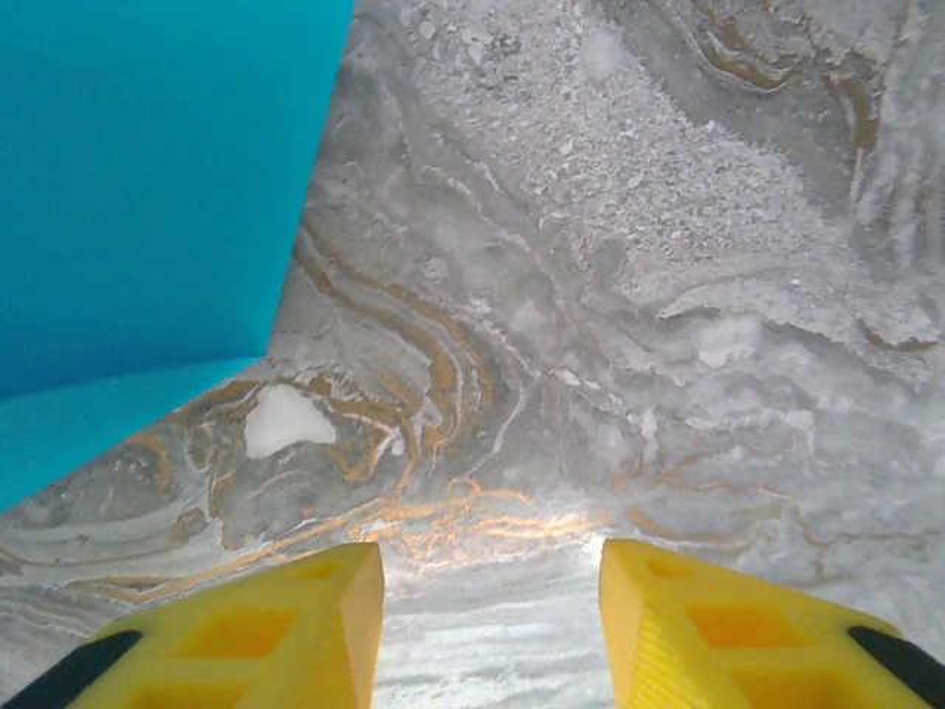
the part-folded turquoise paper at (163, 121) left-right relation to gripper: left
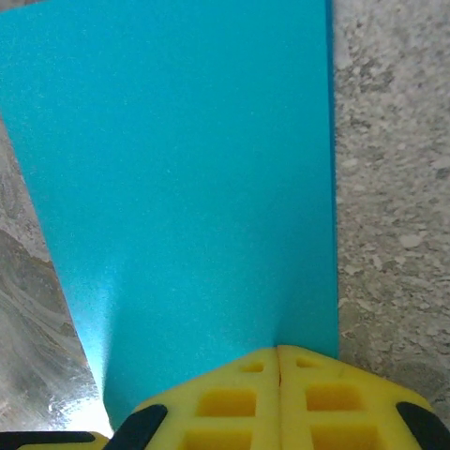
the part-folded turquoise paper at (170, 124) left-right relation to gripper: left
